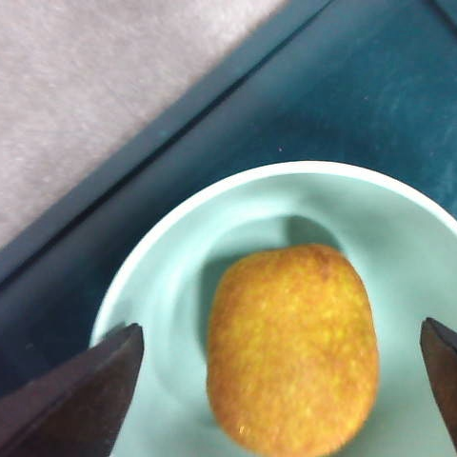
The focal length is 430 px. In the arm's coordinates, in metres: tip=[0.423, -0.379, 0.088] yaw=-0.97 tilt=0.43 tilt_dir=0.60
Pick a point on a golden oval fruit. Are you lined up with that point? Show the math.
Golden oval fruit: pixel (292, 347)
Spot straight below the gripper: (287, 328)
Offset right in the image ≈ 0.002 m
Offset up in the image ≈ -0.005 m
Image right, in the arm's axes = (cos(yaw), sin(yaw)) = (cos(-0.97), sin(-0.97)) = (0.565, -0.825)
Image up, in the arm's axes = (-sin(yaw), cos(yaw)) = (0.825, 0.565)
Move = offset right × image right + offset up × image up = 0.002 × (0.565, -0.825) + (-0.005) × (0.825, 0.565) = (-0.003, -0.004) m
New position = tip + move = (0.423, -0.379) + (-0.003, -0.004) = (0.420, -0.383) m
Distance to move = √((-0.003)² + (-0.004)²) = 0.005 m
Lined up (within 0.02 m)? 0.005 < 0.02, so yes
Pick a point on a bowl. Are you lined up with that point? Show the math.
Bowl: pixel (421, 248)
Spot straight below the gripper: (287, 328)
Offset right in the image ≈ 0.046 m
Offset up in the image ≈ 0.024 m
Image right, in the arm's axes = (cos(yaw), sin(yaw)) = (cos(-0.97), sin(-0.97)) = (0.565, -0.825)
Image up, in the arm's axes = (-sin(yaw), cos(yaw)) = (0.825, 0.565)
Move = offset right × image right + offset up × image up = 0.046 × (0.565, -0.825) + 0.024 × (0.825, 0.565) = (0.046, -0.024) m
New position = tip + move = (0.423, -0.379) + (0.046, -0.024) = (0.469, -0.403) m
Distance to move = √(0.046² + (-0.024)²) = 0.052 m
Lined up (within 0.02 m)? 0.052 ≥ 0.02, so no
